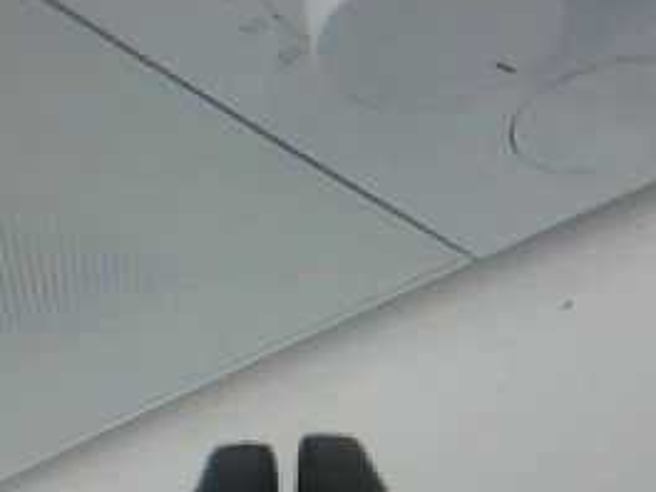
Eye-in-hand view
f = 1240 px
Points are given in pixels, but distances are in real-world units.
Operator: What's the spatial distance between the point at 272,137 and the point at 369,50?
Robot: 44 mm
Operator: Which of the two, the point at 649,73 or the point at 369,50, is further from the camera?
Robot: The point at 649,73
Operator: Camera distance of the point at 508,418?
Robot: 264 mm
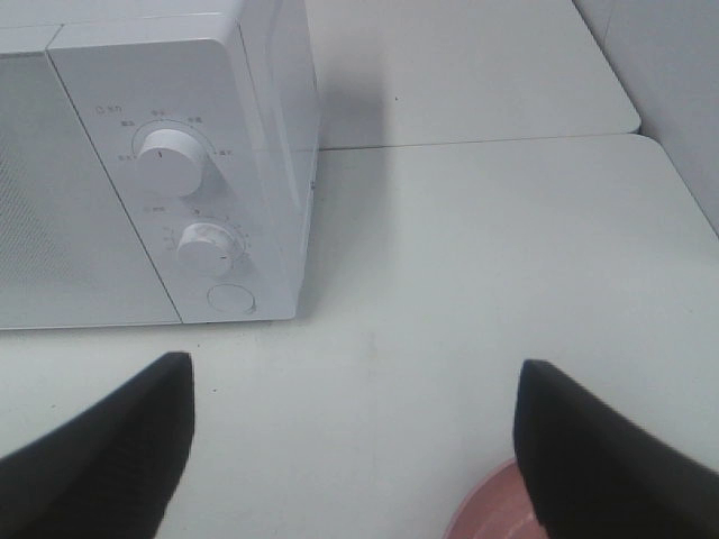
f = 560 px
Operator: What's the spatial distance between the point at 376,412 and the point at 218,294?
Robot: 144 mm
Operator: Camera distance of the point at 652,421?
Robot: 385 mm
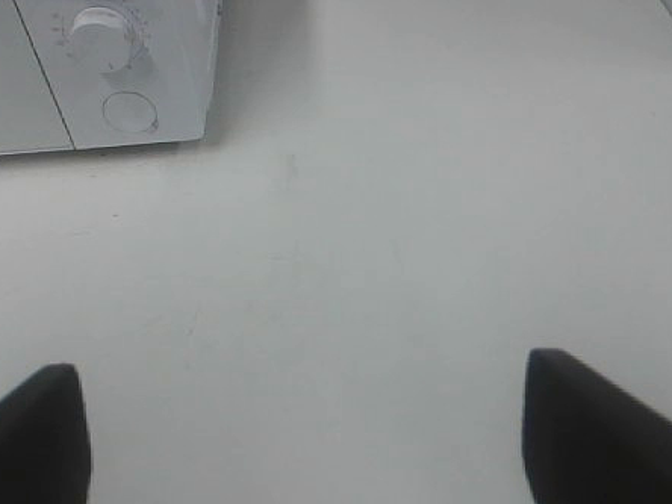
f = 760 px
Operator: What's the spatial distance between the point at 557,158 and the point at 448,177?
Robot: 77 mm
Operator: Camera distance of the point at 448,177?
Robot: 509 mm
